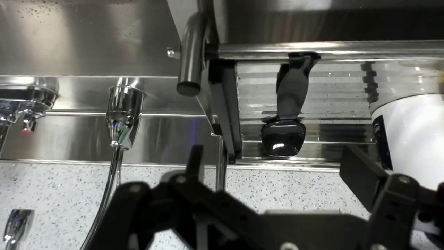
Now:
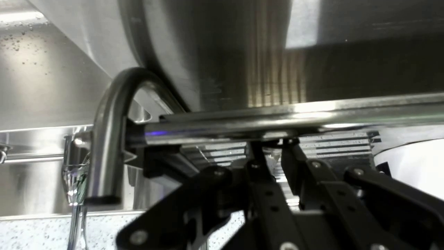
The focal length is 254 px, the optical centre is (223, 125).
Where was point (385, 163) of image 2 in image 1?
[381, 116]
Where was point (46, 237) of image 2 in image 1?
[79, 180]
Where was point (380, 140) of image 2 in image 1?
[378, 95]
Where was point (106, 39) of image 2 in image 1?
out of view
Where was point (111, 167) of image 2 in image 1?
[196, 65]
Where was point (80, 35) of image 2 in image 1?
out of view
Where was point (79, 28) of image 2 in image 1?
out of view
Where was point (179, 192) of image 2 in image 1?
on the gripper
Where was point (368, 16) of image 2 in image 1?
out of view
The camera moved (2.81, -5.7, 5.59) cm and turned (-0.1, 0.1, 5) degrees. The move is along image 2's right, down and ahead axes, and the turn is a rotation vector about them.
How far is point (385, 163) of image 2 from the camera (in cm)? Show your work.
Match in image 1: (381, 116)
Lens distortion: small
Without the rotation = (381, 116) rotated by (0.1, -0.1, -5) degrees = (379, 102)
Shift in y = 102 - 163 = -61 px
Pixels from centre = 102 - 125 = -23 px
Depth = (focal length × move down - pixels from centre × move ahead) / shift = (254 × (-5.7) - (-23) × 5.59) / (-61) = (-1447.8 - (-128.57)) / (-61) = -1319.23 / (-61) = 21.6 cm
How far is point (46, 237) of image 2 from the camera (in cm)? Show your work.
Match in image 1: (79, 180)
Lens distortion: small
Without the rotation = (79, 180) rotated by (0.1, -0.1, -5) degrees = (84, 192)
Shift in y = 192 - 237 = -45 px
Pixels from centre = 192 - 125 = 67 px
Depth = (focal length × move down - pixels from centre × move ahead) / shift = (254 × (-5.7) - 67 × 5.59) / (-45) = (-1447.8 - 374.53) / (-45) = -1822.33 / (-45) = 40.5 cm
